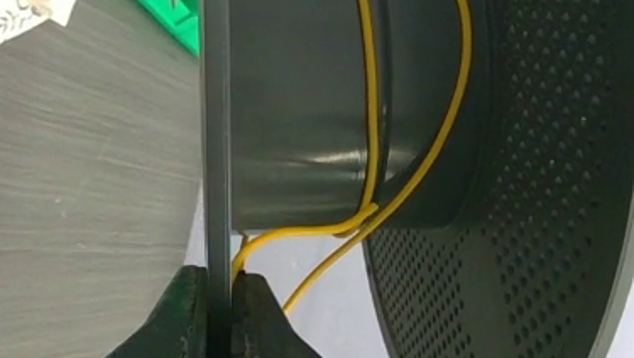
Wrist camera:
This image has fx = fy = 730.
Query: the camera and the spool located at (526, 85) more than 190 mm apart? True or false?
Result: false
Query: How much distance separates the camera from pixel (70, 188) (mm)?
Result: around 639 mm
Query: Pixel (252, 333) vs pixel (467, 213): is the first one nearer the camera? True or false?
Result: true
Query: Can you tell if pixel (415, 70) is more than 300 mm away from the camera? True or false?
Result: false
Query: What's the as-the-crow-flies distance from pixel (415, 70) to the spool located at (526, 85) (mm)?
Result: around 24 mm
